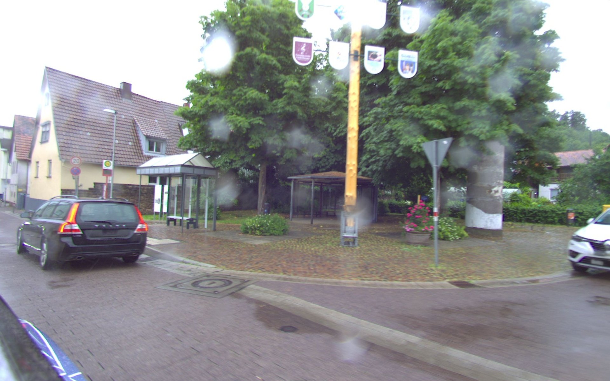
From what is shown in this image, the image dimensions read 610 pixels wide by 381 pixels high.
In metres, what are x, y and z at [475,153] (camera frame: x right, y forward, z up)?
(6.39, 11.55, 1.28)

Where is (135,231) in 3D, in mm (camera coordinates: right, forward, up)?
(-3484, 6708, -862)

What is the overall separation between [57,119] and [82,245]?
2110 cm

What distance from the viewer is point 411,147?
10.8 metres

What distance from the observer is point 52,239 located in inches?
229

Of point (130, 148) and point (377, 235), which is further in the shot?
point (130, 148)

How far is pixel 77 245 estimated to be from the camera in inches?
227

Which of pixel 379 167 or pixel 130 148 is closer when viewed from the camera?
pixel 379 167

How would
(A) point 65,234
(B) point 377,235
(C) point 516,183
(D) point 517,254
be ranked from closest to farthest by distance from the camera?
1. (A) point 65,234
2. (D) point 517,254
3. (B) point 377,235
4. (C) point 516,183

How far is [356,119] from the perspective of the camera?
978 cm

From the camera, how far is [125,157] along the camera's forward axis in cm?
2386

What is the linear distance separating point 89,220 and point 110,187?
17.0 meters

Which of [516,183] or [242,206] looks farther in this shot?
[242,206]

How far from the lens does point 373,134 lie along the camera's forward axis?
43.4 ft

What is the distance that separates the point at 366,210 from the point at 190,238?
631 inches

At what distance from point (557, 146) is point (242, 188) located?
2088 cm

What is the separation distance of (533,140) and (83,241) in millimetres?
19056

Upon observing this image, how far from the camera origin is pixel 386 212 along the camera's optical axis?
22.9 meters

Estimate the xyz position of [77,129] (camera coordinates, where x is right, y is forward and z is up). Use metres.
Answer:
(-15.80, 22.52, 4.18)

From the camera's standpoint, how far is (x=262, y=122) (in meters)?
9.94

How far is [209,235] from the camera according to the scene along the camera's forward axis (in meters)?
11.5

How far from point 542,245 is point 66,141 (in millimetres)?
26708

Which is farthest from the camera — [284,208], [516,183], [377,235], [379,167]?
[284,208]
